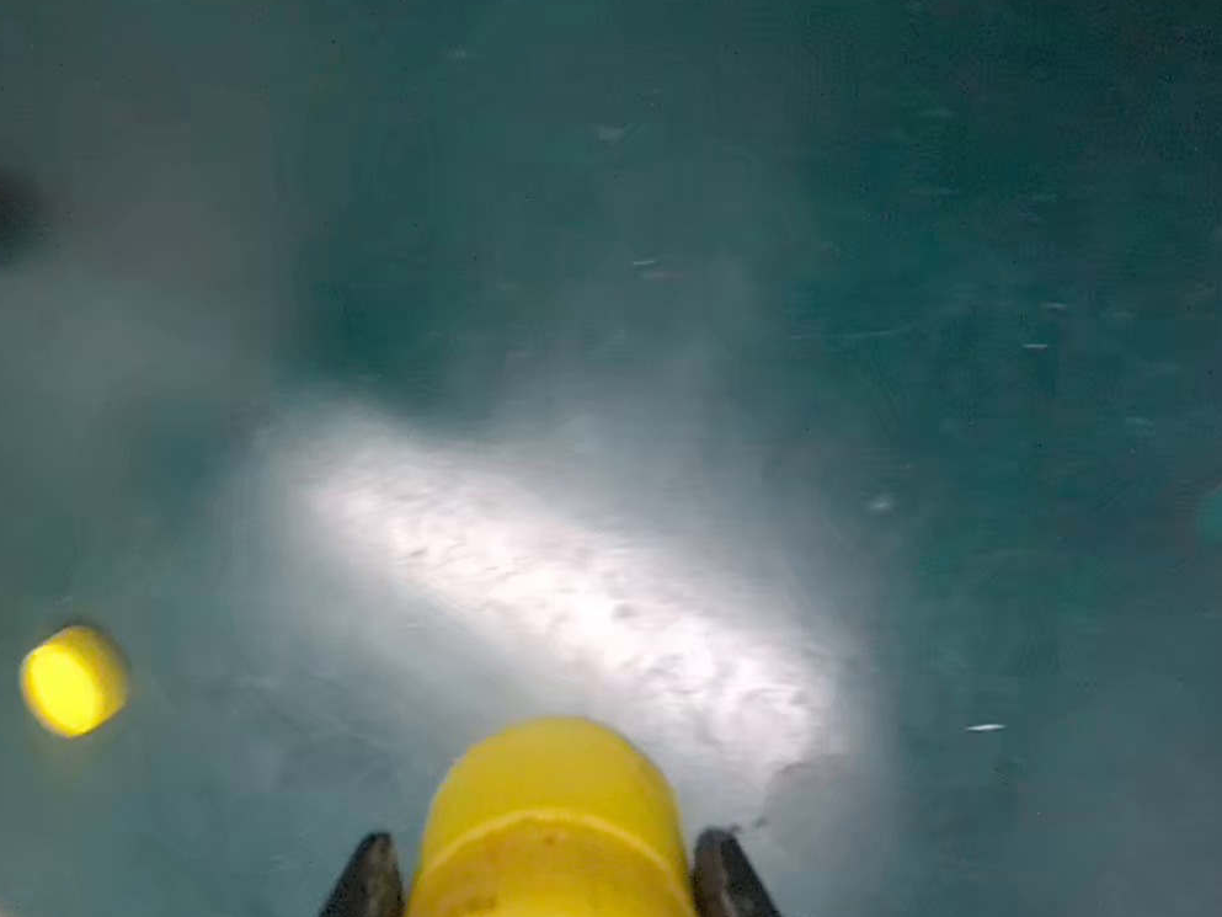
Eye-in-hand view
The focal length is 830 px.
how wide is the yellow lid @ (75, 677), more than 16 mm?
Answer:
Yes.
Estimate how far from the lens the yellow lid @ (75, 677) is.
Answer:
Approximately 291 mm.
